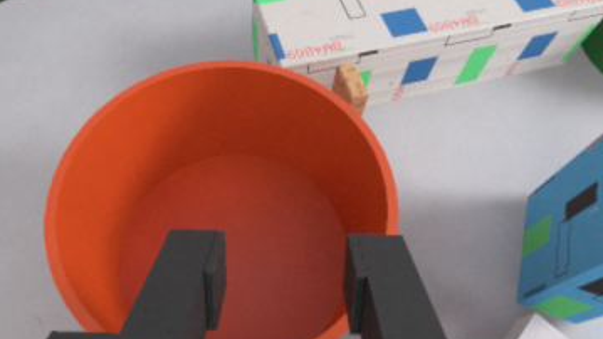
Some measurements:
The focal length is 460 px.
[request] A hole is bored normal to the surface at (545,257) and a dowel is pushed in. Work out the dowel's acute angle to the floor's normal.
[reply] approximately 90°
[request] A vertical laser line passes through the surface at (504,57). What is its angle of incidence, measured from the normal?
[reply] approximately 90°
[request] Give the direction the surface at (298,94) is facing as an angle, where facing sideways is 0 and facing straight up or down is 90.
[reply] approximately 0°
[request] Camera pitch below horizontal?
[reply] approximately 61°
